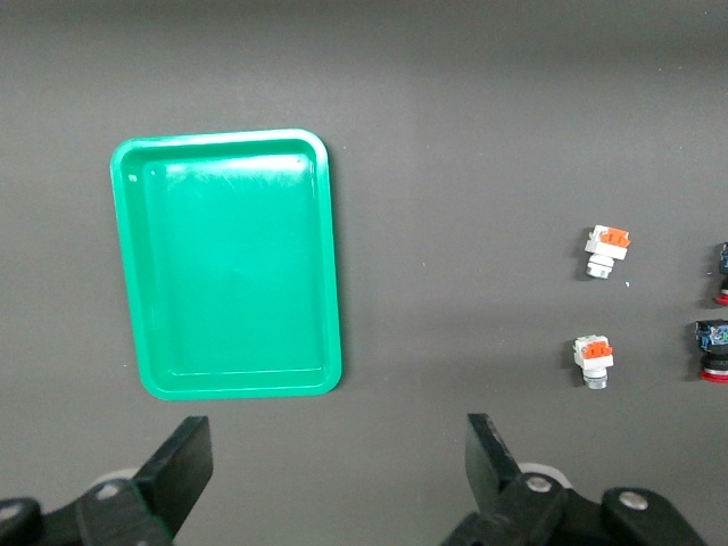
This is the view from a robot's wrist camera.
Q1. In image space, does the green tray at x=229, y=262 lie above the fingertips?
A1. yes

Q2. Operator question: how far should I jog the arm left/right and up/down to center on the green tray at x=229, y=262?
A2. 6.7 in left, 1.8 in up

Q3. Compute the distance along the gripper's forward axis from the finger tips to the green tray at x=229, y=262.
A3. 16.2 in

